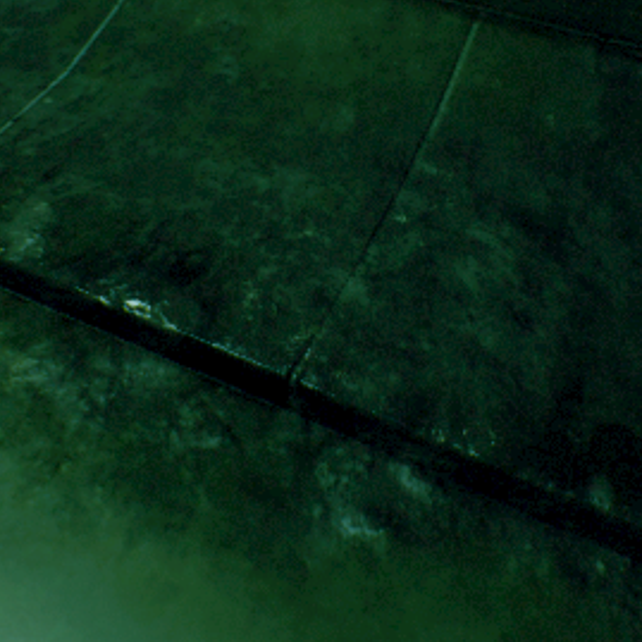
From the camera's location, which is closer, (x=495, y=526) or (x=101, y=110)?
(x=495, y=526)

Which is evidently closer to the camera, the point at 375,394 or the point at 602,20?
the point at 375,394

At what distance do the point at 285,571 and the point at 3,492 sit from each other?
2.07ft

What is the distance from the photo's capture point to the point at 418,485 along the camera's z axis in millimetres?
1812

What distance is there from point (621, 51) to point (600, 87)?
16cm

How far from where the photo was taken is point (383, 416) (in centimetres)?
178

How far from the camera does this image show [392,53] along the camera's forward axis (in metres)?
2.35

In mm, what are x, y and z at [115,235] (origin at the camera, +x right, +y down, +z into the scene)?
(-557, -249, 2121)

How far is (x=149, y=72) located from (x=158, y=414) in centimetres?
120

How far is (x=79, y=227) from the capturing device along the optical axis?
2138 mm

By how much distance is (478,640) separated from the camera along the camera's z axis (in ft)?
5.28

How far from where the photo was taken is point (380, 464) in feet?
6.05

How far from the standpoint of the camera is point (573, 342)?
1888 millimetres

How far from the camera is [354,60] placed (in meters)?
2.37

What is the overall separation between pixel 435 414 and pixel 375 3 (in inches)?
55.3

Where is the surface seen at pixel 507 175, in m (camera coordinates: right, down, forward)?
(0.54, -0.43, 2.15)

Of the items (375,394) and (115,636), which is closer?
(115,636)

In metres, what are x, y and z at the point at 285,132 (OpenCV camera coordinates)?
(-0.11, -0.59, 2.32)

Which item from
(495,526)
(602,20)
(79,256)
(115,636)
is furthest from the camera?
(602,20)

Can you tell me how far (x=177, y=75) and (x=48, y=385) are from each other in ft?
3.58

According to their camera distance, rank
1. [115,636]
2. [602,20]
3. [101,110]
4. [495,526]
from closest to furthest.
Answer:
[115,636], [495,526], [602,20], [101,110]

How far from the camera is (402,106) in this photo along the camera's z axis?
2290 millimetres

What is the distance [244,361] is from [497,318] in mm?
632
